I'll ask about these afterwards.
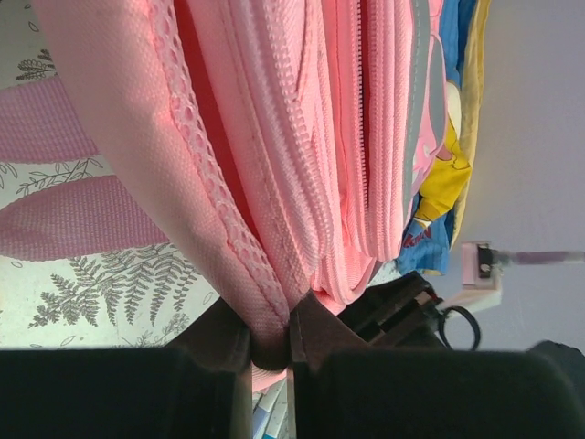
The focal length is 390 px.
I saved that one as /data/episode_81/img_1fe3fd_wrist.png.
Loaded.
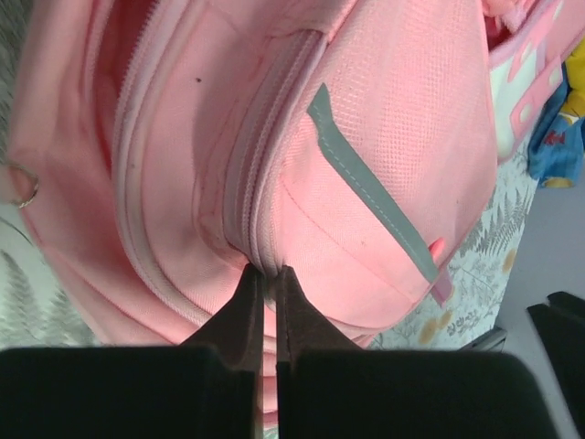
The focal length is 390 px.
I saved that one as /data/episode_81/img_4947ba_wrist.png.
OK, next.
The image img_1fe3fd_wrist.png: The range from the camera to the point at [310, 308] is 99 millimeters.
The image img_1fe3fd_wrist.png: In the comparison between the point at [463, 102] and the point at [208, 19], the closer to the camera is the point at [208, 19].
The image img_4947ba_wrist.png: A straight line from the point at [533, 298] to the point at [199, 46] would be 728 millimeters long.
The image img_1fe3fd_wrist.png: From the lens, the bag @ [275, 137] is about 85 millimeters away.
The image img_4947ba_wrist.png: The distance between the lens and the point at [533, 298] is 674 millimeters.
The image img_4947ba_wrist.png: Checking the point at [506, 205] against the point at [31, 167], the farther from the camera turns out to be the point at [506, 205].
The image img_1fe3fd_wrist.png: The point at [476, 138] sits 590 millimeters from the camera.
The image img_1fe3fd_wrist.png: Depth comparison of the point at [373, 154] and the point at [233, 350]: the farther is the point at [373, 154].
